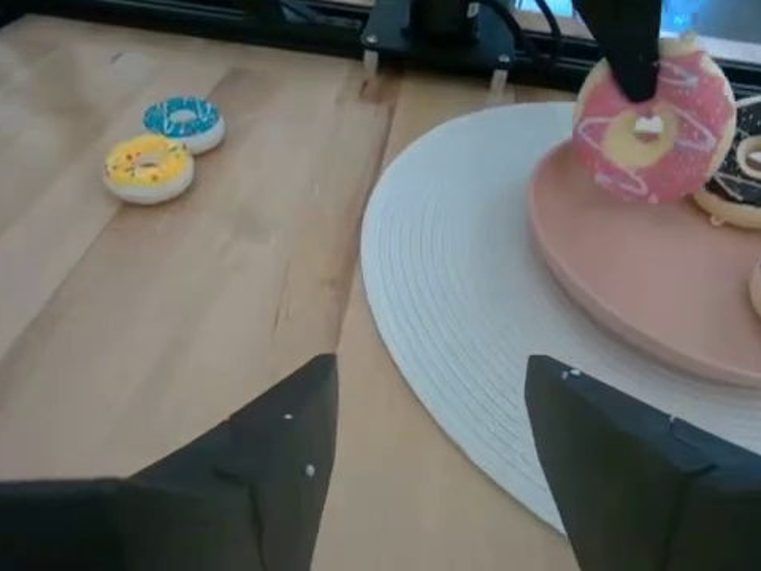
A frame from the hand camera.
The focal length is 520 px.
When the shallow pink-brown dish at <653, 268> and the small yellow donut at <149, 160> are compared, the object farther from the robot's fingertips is the small yellow donut.
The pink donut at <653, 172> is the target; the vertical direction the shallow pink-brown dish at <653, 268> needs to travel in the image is up.
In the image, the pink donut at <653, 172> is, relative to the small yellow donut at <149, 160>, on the right.
